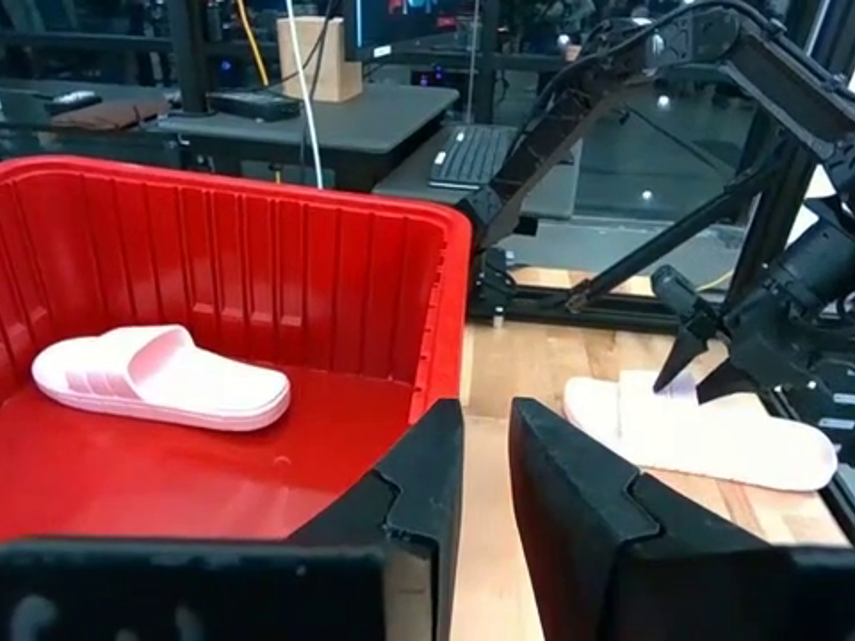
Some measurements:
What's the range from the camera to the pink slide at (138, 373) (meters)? 0.545 meters
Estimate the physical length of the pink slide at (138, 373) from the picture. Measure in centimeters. 24.4 centimeters
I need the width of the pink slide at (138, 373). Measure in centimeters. 9.2 centimeters
